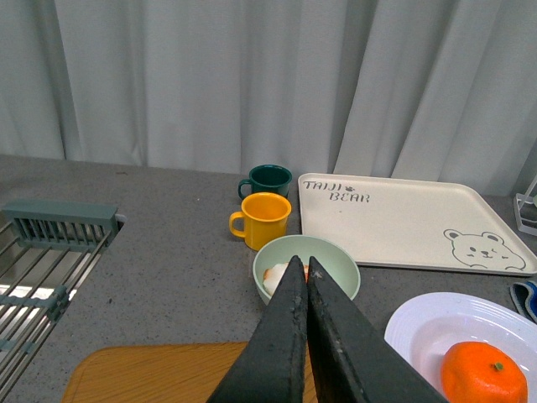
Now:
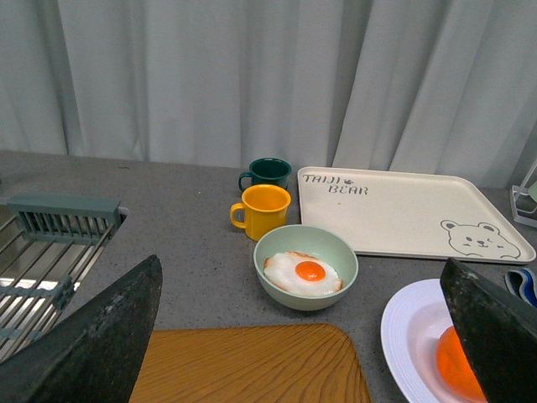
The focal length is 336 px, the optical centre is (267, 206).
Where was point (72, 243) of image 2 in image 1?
[68, 250]
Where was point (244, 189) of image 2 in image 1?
[244, 197]
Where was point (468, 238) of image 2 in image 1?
[472, 249]
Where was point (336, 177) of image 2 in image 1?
[337, 184]
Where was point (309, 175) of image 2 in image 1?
[309, 182]
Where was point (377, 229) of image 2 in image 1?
[380, 238]
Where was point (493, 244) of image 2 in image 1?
[498, 255]
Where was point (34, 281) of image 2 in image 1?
[30, 288]
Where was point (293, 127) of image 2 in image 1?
[294, 133]
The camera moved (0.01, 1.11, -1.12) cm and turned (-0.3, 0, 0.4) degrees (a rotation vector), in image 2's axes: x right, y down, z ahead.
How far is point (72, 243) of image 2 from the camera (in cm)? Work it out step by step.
In image 1: (68, 250)
Lens distortion: small
With the camera's turn undone = (68, 250) rotated by (0.3, 0, -0.4) degrees = (68, 250)
Parallax in y = 250 - 243 = 7 px, too small to triangulate
Depth ~ 60.8 cm
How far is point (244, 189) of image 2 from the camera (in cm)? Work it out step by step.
In image 1: (244, 197)
Lens distortion: small
With the camera's turn undone = (244, 197) rotated by (0.3, 0, -0.4) degrees = (244, 195)
Parallax in y = 195 - 189 = 6 px, too small to triangulate
Depth ~ 64.8 cm
